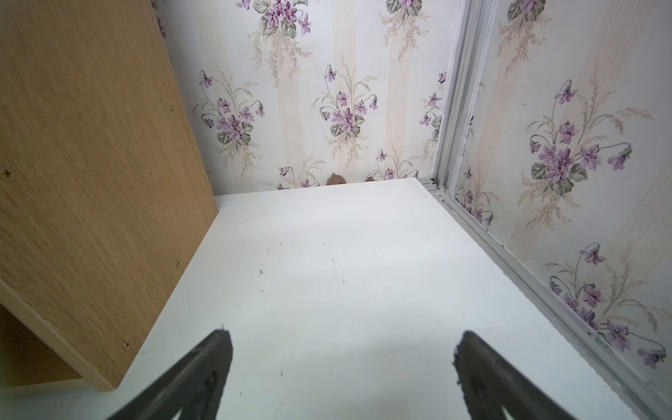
Query: What is the depth value of the spot at column 151, row 399, in centimetres? Roughly is fine.
Result: It's roughly 6 cm from the lens.
Query: Could you figure out which of the spot at column 467, row 32 and the spot at column 97, row 148 is farther away?
Result: The farther one is the spot at column 467, row 32.
Query: What is the distance between the camera and the spot at column 611, row 313, in centimetres? Roughly is fine.
Result: I'd say 26 cm.
Query: Estimate the camera's range to the spot at column 379, row 349. Use centimetres. Roughly is fine.
Result: Depth: 22 cm.
Query: how far away is the spot at column 521, row 406 from the spot at column 611, row 313
Use centimetres. Roughly is fine.
Result: About 33 cm, straight-line.
Query: In the actual world, the spot at column 98, row 46 is how far from the spot at column 467, row 32, in centimetres? Roughly is fine.
Result: roughly 50 cm
Query: quick q: the spot at column 521, row 406 under 10 cm from the cam? Write 1 for yes and 0 for no.
Result: 1
Query: distance from camera to the spot at column 98, row 46, in centimetres? Roughly is fine.
Result: I'd say 20 cm.
